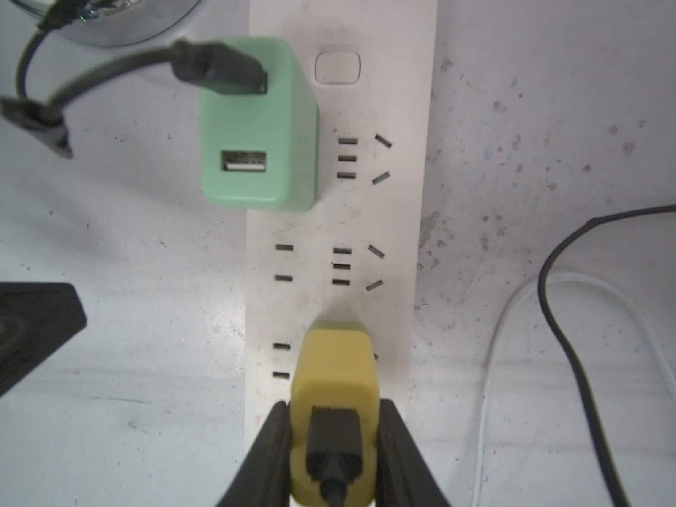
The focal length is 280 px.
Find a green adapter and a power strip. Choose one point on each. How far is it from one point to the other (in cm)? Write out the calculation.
Green adapter: at (261, 129), depth ≈ 7.9 cm
Power strip: at (331, 257), depth ≈ 12.2 cm
Difference in the image plane ≈ 3.9 cm
Depth difference = 12.2 − 7.9 = 4.3 cm
Straight-line distance = √(difference in the image plane² + depth difference²) = √(3.9² + 4.3²) = 5.8 cm
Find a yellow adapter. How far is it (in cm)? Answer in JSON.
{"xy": [334, 375], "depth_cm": 7.8}
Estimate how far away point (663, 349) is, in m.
0.140
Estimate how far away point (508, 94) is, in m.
0.136
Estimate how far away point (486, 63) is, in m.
0.135
